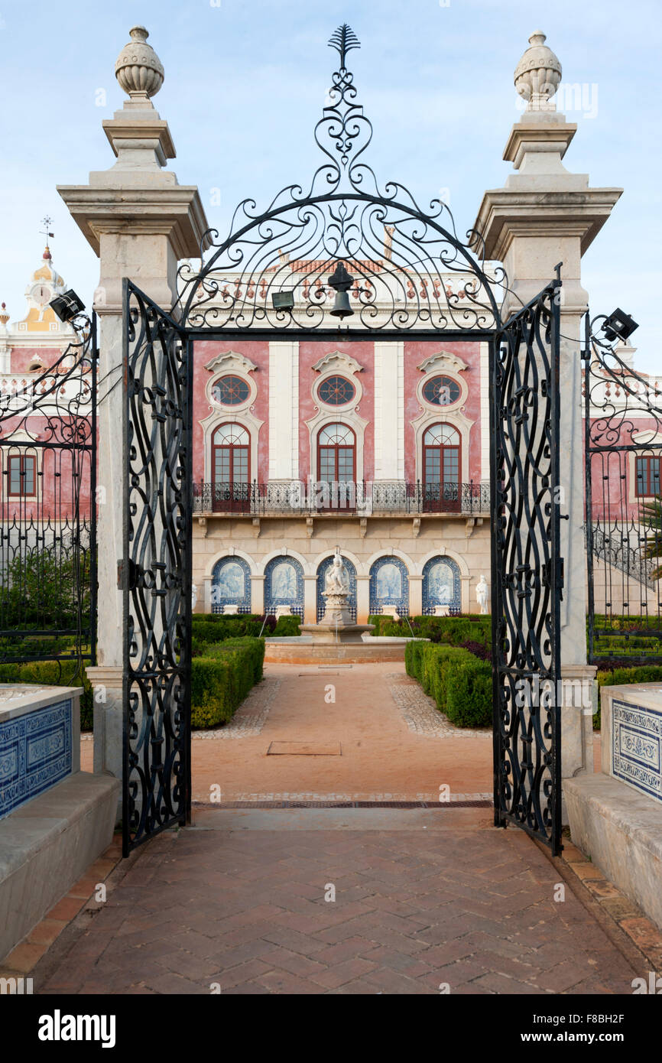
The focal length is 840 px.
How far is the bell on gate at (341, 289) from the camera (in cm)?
504.7
